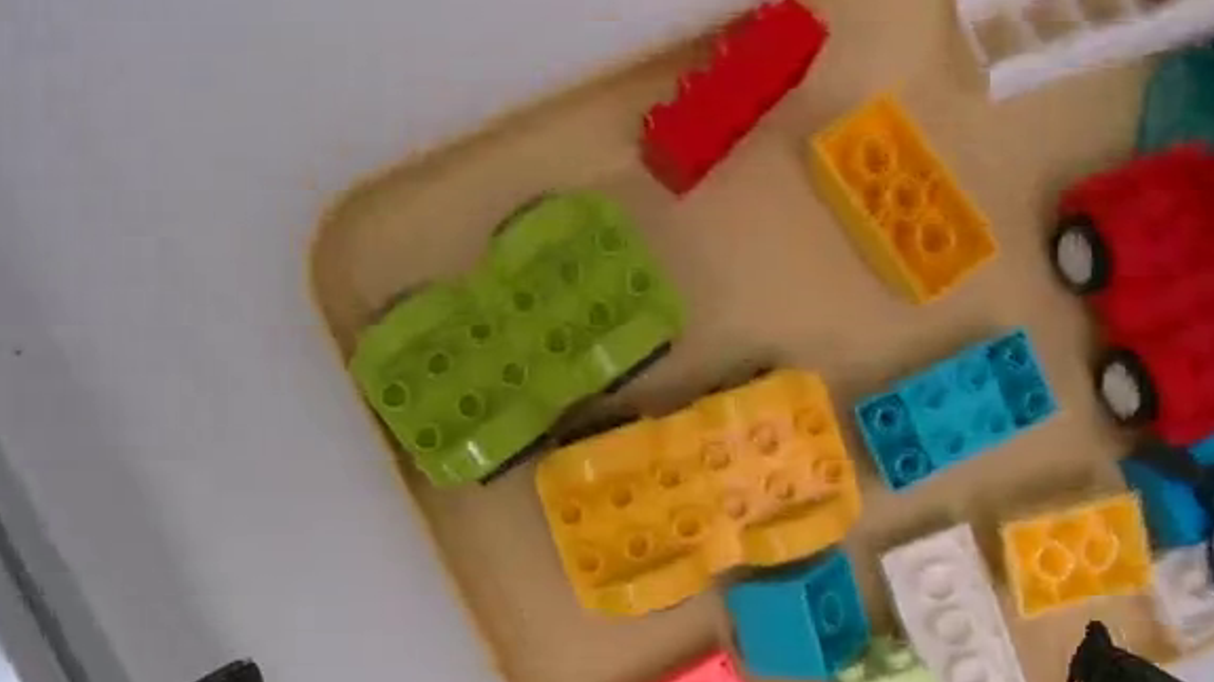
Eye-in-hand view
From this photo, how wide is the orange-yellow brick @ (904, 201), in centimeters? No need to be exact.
4 cm, roughly.
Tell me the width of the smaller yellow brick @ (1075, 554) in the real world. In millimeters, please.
Roughly 32 mm.
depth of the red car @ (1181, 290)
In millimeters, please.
It's about 272 mm away.
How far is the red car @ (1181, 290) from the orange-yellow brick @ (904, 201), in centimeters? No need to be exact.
I get 10 cm.
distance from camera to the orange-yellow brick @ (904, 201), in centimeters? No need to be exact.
Maybe 27 cm.
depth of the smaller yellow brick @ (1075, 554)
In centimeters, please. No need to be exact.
About 27 cm from the camera.
